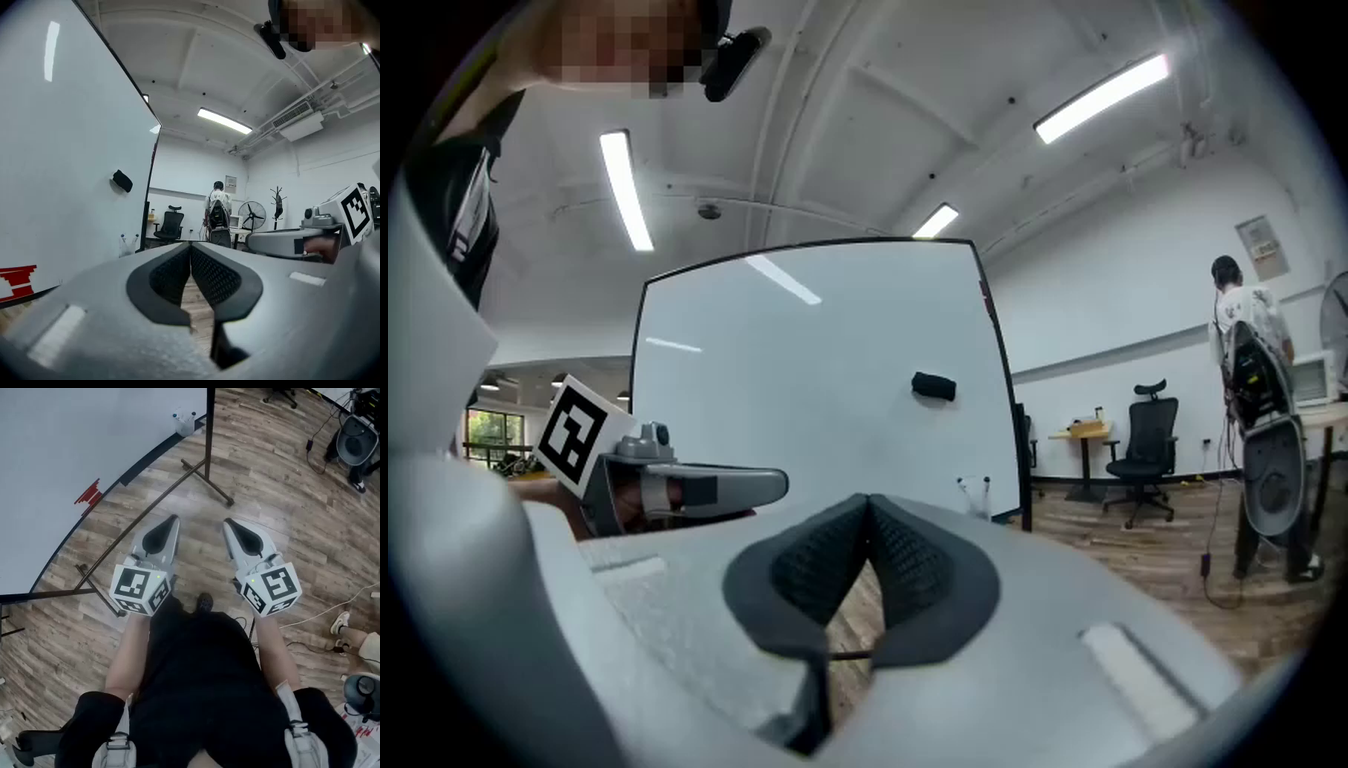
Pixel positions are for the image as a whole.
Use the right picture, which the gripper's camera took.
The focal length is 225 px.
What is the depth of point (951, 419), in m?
0.596
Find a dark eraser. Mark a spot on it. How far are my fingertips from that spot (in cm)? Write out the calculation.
Where the fingertips would meet: at (856, 488), depth ≈ 10.7 cm
Dark eraser: at (933, 389), depth ≈ 56.9 cm
Ahead = object depth - fingertip depth = 56.9 - 10.7 = 46.2 cm
Right of the fingertips ≈ 16.9 cm
Down from the fingertips ≈ -3.6 cm
Distance = √(ahead² + right² + down²) = √(46.2² + 16.9² + (-3.6)²) = 49.3 cm
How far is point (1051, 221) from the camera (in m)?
1.967
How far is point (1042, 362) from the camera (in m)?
2.393
